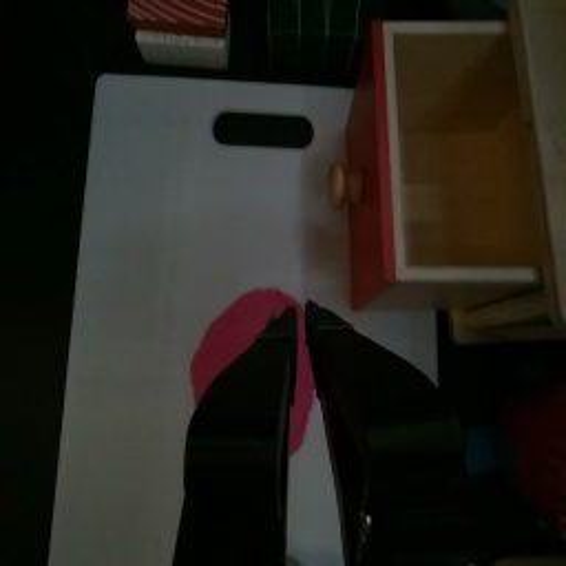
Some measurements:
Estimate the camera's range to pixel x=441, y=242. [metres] 0.27
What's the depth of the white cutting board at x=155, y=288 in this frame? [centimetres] 26
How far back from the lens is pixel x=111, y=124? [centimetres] 28
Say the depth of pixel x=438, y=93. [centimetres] 25
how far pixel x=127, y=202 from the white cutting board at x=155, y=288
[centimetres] 6
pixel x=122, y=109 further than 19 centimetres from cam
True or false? True
